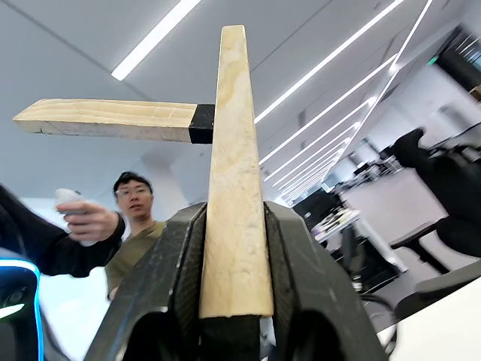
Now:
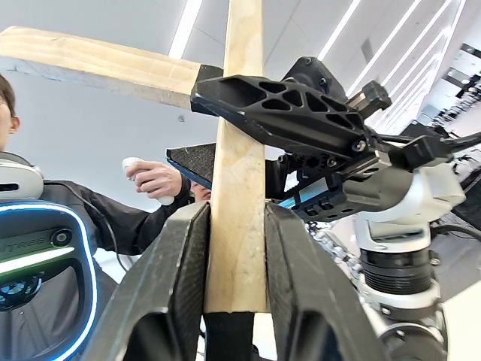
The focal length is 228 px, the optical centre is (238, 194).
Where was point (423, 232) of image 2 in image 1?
hidden
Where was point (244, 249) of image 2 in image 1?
moved
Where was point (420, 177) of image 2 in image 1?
hidden
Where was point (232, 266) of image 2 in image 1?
moved
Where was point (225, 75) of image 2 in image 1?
moved
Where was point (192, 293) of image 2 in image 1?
on the gripper
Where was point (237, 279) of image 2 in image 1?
moved
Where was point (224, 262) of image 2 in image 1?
moved
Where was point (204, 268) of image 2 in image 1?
on the gripper
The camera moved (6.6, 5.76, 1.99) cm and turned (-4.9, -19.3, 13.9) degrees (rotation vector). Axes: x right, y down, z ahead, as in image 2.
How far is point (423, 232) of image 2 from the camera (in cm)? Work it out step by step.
Same point in image 1: hidden, so can't triangulate
Depth by eye ≈ 19.6 cm
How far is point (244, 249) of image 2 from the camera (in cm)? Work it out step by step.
Same point in image 1: it moved, so can't triangulate
Depth by eye ≈ 8.0 cm
